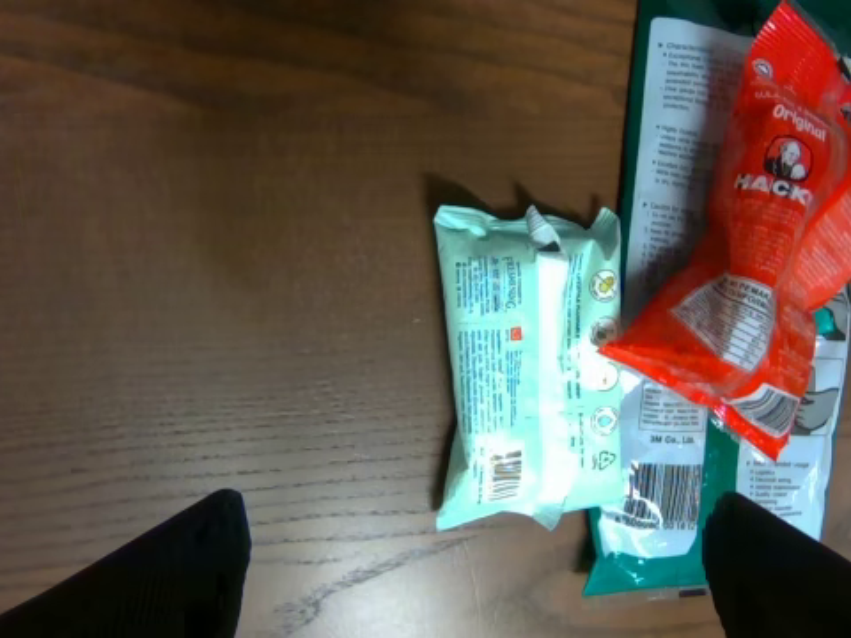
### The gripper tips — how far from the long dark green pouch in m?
0.198 m.

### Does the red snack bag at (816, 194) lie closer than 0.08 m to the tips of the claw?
No.

